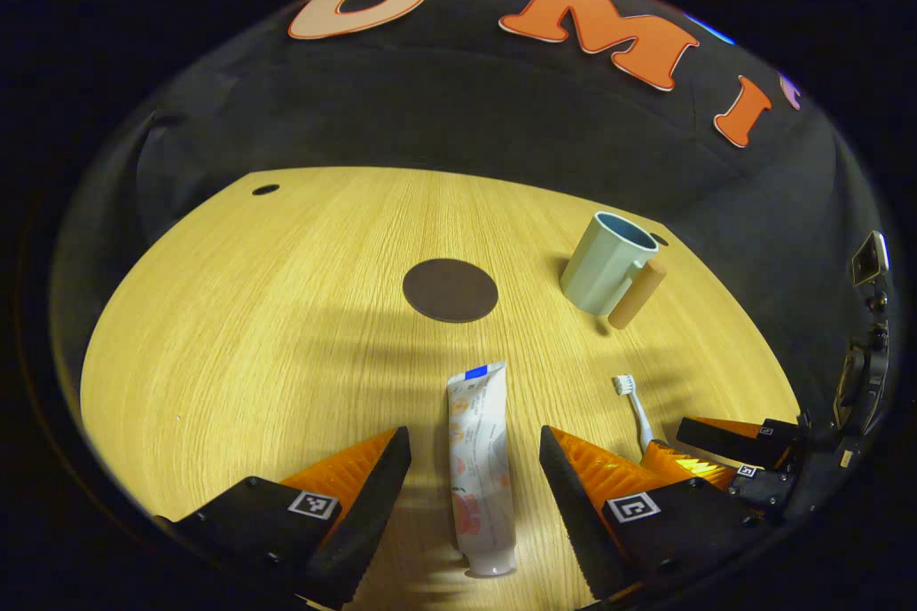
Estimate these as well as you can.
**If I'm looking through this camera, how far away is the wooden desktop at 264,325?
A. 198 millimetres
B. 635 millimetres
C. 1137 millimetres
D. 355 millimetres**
A

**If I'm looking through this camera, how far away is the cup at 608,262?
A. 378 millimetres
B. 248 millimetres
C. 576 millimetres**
B

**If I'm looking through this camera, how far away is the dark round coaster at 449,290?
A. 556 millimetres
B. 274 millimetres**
B

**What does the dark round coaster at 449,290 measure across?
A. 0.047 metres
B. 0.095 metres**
B

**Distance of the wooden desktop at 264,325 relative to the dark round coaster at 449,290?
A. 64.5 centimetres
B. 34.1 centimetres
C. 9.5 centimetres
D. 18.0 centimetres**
D

